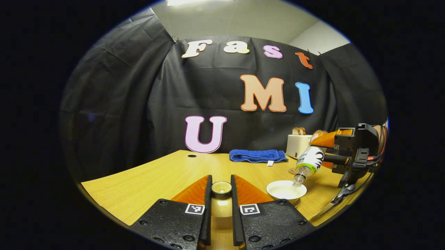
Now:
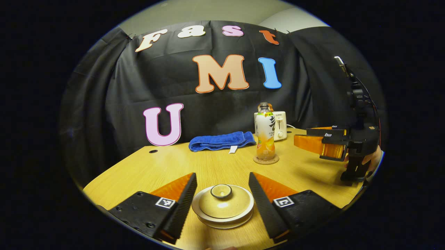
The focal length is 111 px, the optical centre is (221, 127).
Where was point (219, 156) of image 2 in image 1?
[257, 167]
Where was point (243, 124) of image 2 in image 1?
[276, 144]
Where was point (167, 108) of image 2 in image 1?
[211, 119]
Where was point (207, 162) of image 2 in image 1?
[250, 172]
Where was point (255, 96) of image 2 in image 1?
[290, 119]
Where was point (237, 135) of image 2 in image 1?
[272, 152]
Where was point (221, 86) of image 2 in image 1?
[263, 107]
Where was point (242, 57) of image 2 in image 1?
[282, 81]
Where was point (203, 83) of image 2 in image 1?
[248, 102]
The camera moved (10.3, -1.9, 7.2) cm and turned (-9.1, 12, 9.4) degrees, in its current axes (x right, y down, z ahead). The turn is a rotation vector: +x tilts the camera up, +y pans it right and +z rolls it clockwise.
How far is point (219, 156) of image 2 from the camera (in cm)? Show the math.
Same point in image 1: (257, 167)
Lens distortion: too large to triangulate
Estimated depth ≈ 43.3 cm
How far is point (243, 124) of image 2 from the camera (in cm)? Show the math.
Same point in image 1: (276, 144)
Lens distortion: too large to triangulate
Estimated depth ≈ 74.0 cm
